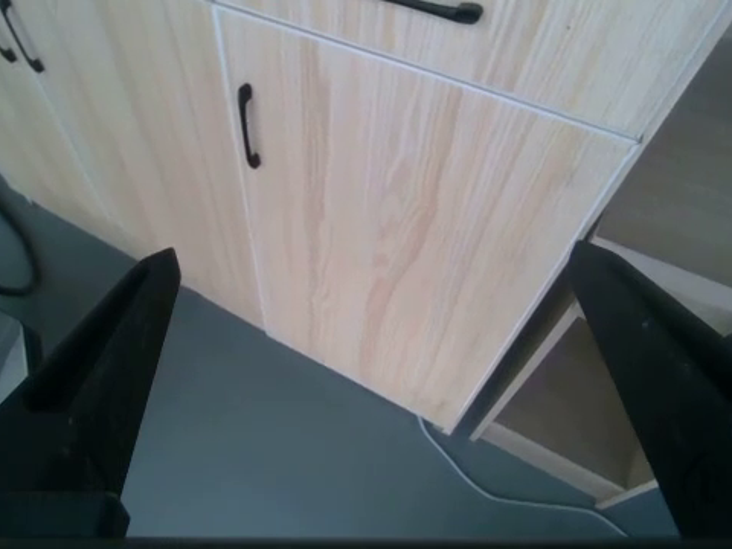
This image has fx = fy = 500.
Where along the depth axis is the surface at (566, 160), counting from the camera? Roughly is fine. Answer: 49 cm
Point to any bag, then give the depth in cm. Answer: I can't find the bag in this picture.
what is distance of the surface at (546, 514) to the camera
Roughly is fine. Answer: 105 cm
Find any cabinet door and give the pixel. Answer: (401, 231)
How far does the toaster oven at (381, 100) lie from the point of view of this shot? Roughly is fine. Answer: I don't see the toaster oven anywhere in the frame.
